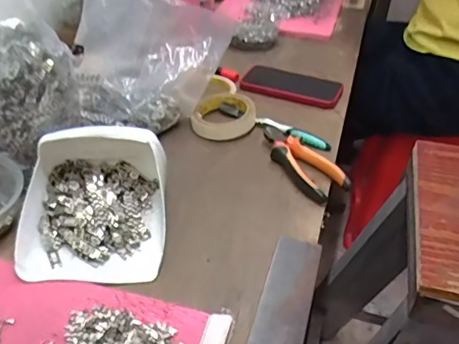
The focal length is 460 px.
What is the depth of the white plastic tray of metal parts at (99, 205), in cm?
51.6
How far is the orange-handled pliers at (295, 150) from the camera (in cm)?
62.2
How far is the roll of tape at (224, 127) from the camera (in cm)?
70.7
